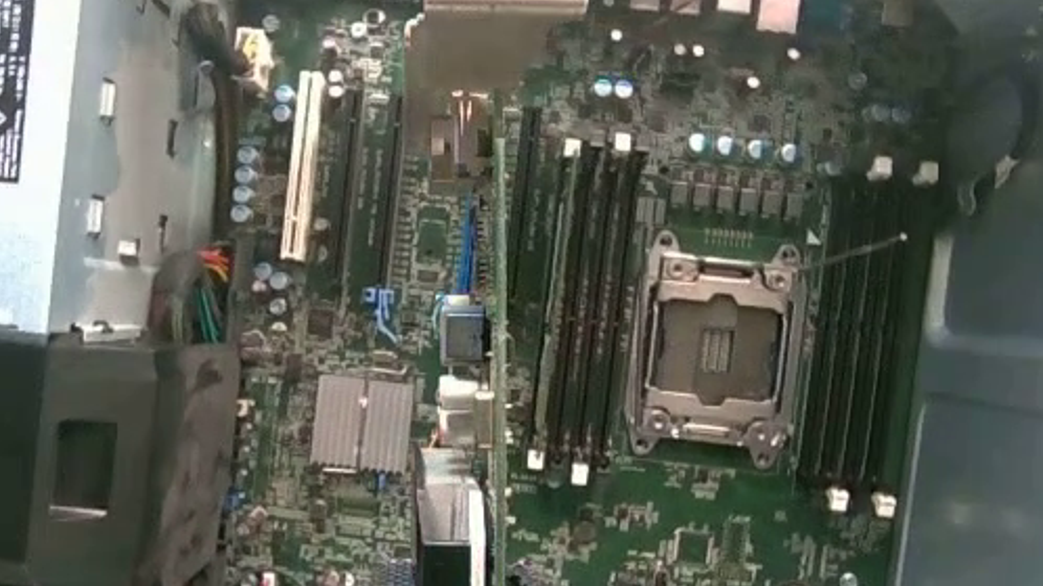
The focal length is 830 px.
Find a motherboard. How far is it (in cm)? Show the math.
Location: (719, 191)
Endpoints: (231, 300), (915, 332)
Size in the image = sqrt((915 - 231)^2 + (332 - 300)^2) = 685 px
Real size: about 31.1 cm
Distance from the camera = focal length * real size / size in the image = 830 * 31.1 / 685 = 37.7 cm
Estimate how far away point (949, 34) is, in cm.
36.2
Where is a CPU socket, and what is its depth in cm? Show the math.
Location: (719, 327)
Endpoints: (707, 443), (726, 259)
Size in the image = sqrt((726 - 707)^2 + (443 - 259)^2) = 185 px
Real size: about 8.4 cm
Distance from the camera = focal length * real size / size in the image = 830 * 8.4 / 185 = 37.7 cm
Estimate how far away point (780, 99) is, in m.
0.373
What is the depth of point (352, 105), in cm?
37.7
